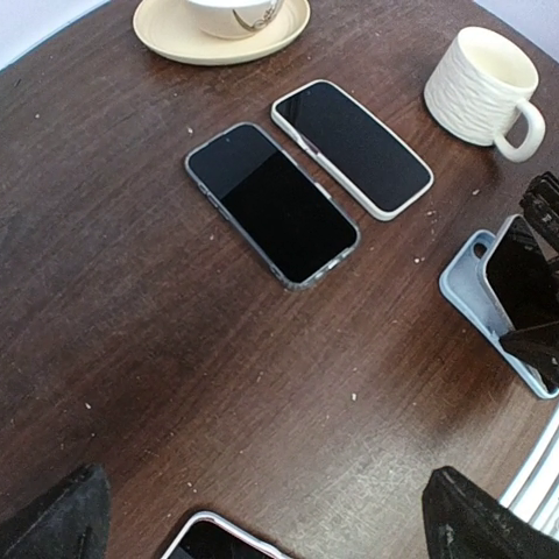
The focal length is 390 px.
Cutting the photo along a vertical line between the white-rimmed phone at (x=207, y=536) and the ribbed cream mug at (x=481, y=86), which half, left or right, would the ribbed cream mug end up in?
right

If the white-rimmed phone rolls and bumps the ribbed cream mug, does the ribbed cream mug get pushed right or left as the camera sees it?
right

